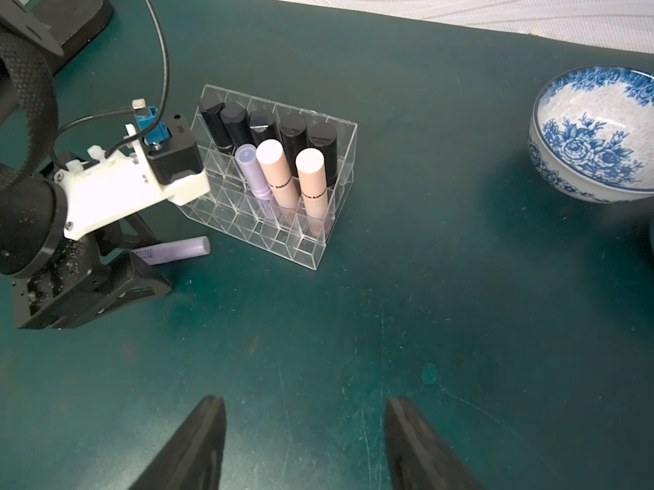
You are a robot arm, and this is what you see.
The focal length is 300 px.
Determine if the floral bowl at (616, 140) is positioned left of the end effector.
no

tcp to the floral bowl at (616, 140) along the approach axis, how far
212 mm

